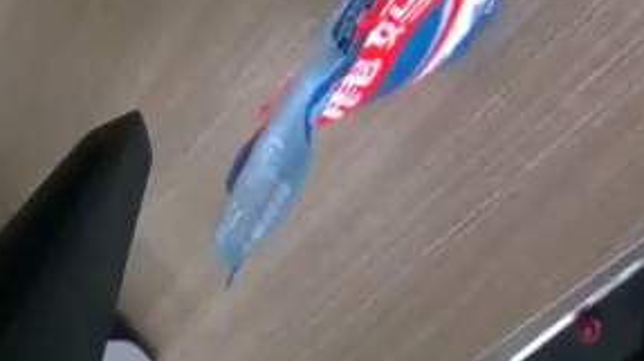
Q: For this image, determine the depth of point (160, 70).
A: 44.4cm
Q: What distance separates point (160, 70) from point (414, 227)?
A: 17.9cm
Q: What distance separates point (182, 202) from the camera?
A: 46.5cm
